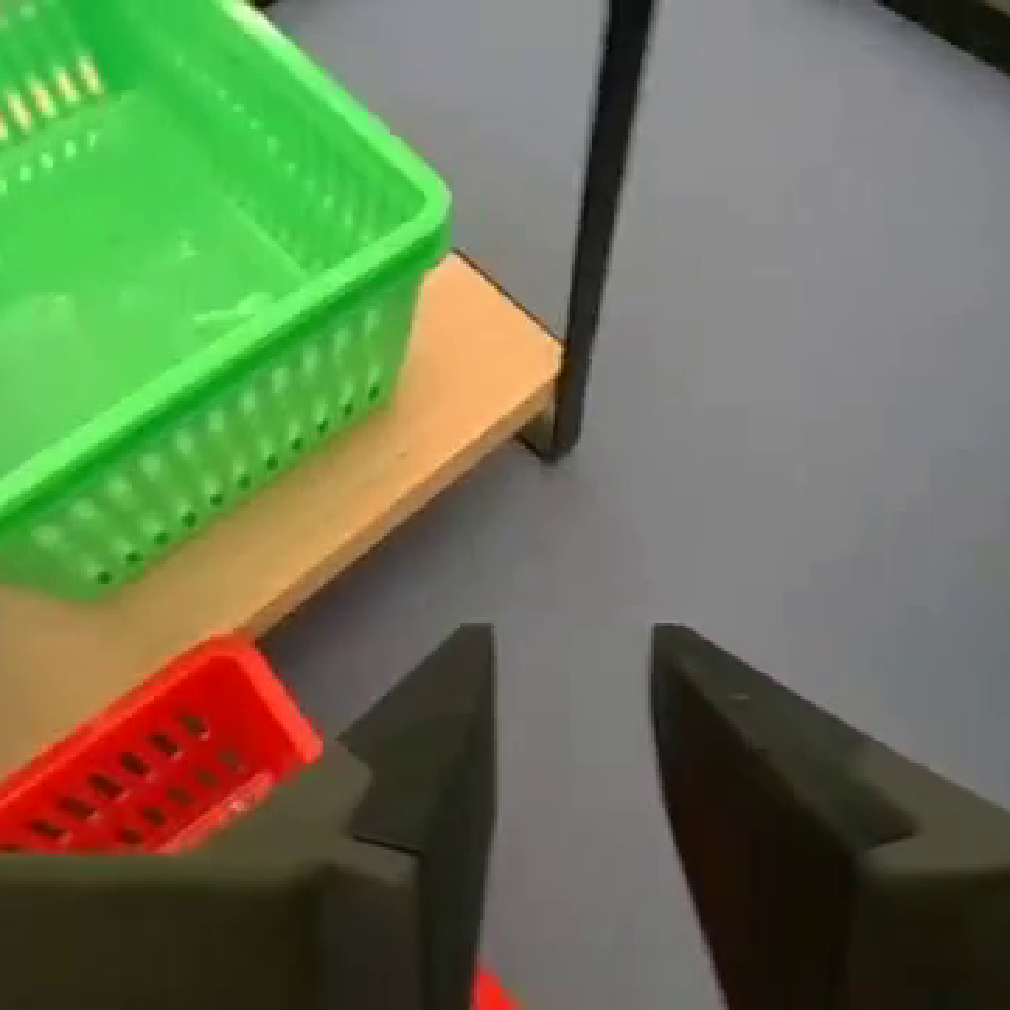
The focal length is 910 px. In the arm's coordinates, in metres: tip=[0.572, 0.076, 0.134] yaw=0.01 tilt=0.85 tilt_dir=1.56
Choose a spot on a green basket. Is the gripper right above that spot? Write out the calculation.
Green basket: at (65, 234)
Spot straight below the gripper: (514, 846)
Error right in the picture ≈ -0.122 m
Error up in the picture ≈ 0.146 m
Picture right, in the arm's axes = (cos(yaw), sin(yaw)) = (cos(0.01), sin(0.01)) = (1.000, 0.010)
Picture up, in the arm's axes = (-sin(yaw), cos(yaw)) = (-0.010, 1.000)
Move = error right × picture right + error up × picture up = -0.122 × (1.000, 0.010) + 0.146 × (-0.010, 1.000) = (-0.123, 0.145) m
Target = tip + move = (0.572, 0.076) + (-0.123, 0.145) = (0.449, 0.221) m
Length of the move = √((-0.123)² + 0.145²) = 0.190 m
Lined up (within 0.02 m)? 0.190 ≥ 0.02, so no
